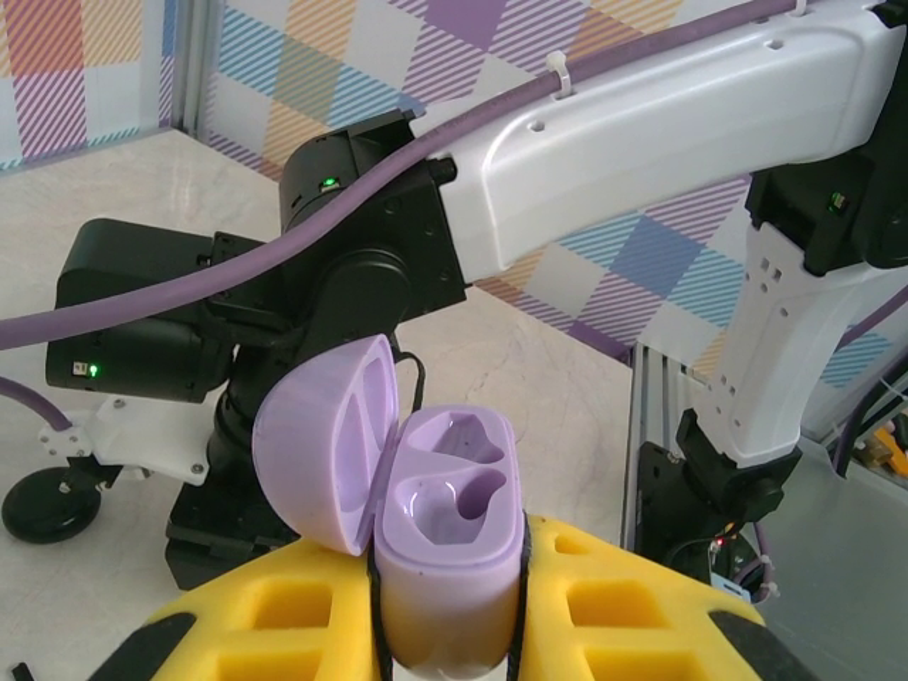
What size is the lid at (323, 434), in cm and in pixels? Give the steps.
True size ~ 2.8 cm
Edges: (299, 533), (345, 345)
Size in pixels = sqrt((345 - 299)**2 + (533 - 345)**2) = 194 px
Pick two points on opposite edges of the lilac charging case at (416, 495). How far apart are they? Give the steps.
True size ~ 4.4 cm
Edges: (307, 362), (516, 618)
Size in pixels = sqrt((516 - 307)**2 + (618 - 362)**2) = 330 px
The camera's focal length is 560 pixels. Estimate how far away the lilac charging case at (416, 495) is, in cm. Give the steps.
Depth = focal length * true size / size in pixels = 560 * 4.4 / 330 = 7.5 cm
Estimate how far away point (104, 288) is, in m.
0.20
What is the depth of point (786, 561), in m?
0.56
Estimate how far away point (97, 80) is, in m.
0.66
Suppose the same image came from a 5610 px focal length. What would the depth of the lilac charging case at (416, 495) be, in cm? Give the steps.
Depth = focal length * true size / size in pixels = 5610 * 4.4 / 330 = 74.8 cm
